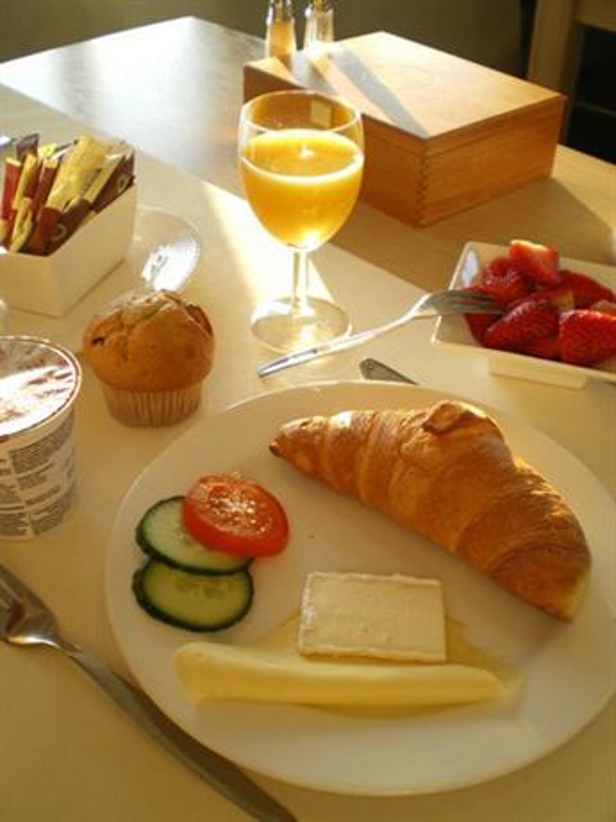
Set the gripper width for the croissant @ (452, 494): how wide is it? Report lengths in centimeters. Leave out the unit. 5.4
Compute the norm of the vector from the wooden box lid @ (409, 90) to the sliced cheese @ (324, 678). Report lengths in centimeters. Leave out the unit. 45.1
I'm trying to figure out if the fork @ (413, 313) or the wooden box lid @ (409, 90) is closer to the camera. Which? fork
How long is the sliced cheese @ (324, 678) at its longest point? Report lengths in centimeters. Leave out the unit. 12.3
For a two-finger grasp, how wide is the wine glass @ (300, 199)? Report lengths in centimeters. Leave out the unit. 5.5
